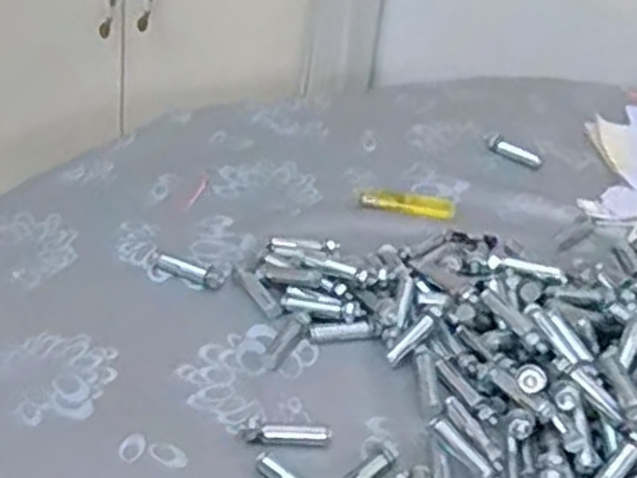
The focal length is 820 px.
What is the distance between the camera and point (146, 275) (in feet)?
1.952

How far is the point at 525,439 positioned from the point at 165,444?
0.703ft

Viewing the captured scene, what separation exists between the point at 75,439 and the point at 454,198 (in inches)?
15.82

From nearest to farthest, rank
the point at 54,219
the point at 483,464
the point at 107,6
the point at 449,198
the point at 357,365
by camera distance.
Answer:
the point at 483,464 → the point at 357,365 → the point at 54,219 → the point at 449,198 → the point at 107,6

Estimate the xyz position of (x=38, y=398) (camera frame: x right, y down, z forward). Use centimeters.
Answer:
(-17.2, 9.8, 48.2)

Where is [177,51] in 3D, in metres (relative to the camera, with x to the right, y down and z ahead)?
(-0.242, -0.318, 1.393)

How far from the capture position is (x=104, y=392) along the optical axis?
0.497 meters

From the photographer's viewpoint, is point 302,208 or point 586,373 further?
point 302,208

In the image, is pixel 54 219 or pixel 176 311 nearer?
pixel 176 311

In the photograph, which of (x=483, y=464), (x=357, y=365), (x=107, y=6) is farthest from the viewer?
(x=107, y=6)

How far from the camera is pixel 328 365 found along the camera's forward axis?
1.792 feet

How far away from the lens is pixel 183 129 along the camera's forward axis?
75.3 cm

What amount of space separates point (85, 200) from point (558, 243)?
0.384 meters

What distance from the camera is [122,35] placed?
1322mm

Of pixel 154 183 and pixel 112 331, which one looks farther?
pixel 154 183

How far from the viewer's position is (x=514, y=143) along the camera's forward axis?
814 millimetres

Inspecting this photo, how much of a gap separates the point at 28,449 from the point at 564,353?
329mm

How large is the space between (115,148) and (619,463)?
47.5cm

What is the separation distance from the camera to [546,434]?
0.512 m

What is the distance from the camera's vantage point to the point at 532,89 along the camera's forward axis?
917 mm

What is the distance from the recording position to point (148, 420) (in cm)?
48.3

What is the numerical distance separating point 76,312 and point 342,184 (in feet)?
0.896

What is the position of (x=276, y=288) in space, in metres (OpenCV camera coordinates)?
(-0.032, 0.036, 0.592)
